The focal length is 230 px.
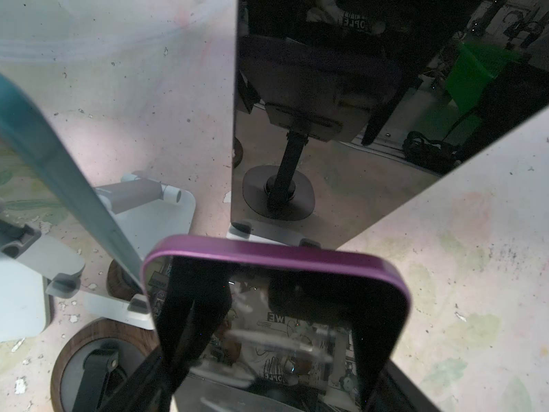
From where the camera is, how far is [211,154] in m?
0.205

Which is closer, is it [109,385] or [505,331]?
[109,385]

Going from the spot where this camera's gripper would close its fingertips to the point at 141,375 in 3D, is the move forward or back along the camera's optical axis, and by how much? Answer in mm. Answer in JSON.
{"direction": "back", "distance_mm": 33}

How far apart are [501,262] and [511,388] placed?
10.6 centimetres

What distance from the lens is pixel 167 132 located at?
0.203 metres

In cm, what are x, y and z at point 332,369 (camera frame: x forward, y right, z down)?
(6.6, 1.6, 4.4)

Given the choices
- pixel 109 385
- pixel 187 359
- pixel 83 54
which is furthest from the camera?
pixel 83 54

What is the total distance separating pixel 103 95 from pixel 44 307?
6.83 inches

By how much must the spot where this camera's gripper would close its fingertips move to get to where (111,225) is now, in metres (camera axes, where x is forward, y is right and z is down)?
(-0.024, -0.043, -0.049)

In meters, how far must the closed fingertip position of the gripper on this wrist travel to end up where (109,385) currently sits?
0.161

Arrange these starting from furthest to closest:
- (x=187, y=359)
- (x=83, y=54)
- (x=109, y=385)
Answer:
(x=83, y=54), (x=109, y=385), (x=187, y=359)

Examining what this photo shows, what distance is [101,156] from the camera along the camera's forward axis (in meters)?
0.195

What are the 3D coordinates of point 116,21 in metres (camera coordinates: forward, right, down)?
(0.208, -0.143, -0.155)

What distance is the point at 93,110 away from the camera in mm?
198

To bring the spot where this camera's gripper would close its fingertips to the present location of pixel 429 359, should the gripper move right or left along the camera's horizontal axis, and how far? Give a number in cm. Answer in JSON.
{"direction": "right", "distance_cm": 14.3}

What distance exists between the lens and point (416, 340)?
0.684 ft

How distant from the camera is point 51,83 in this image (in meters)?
0.197

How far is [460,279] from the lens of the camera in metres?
0.218

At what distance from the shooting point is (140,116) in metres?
0.202

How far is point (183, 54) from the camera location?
8.33 inches

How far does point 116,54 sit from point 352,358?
27.2cm

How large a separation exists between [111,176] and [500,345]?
37.5 cm

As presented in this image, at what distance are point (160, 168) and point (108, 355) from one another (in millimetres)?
143

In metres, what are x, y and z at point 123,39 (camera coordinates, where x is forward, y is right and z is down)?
(0.207, -0.136, -0.140)

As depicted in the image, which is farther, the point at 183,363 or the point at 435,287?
the point at 435,287

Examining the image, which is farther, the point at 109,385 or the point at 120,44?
the point at 120,44

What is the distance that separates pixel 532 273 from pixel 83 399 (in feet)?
1.266
